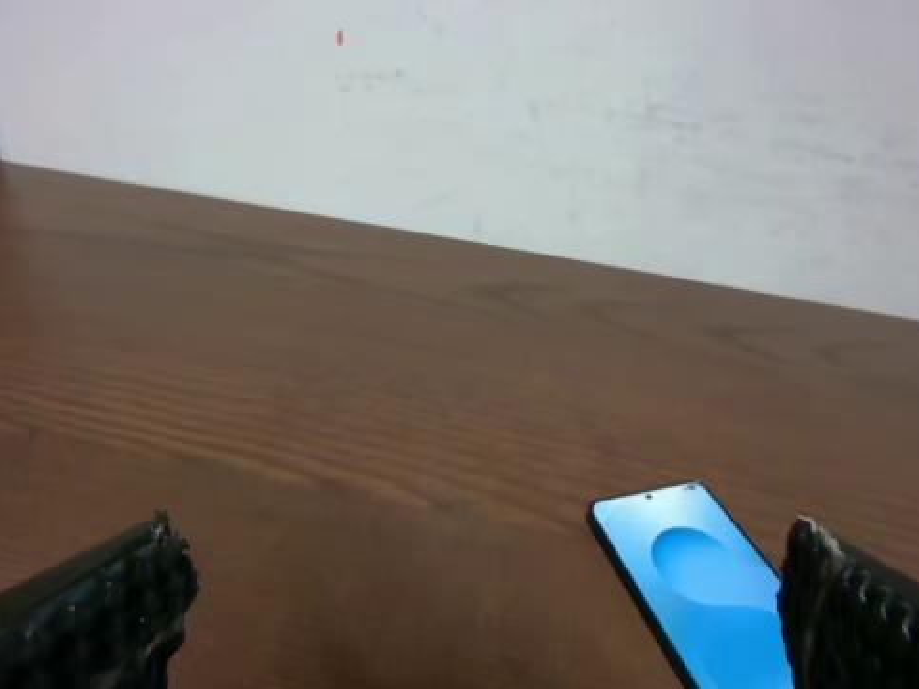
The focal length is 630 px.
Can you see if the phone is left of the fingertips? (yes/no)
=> No
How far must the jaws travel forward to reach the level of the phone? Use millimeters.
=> 149 mm
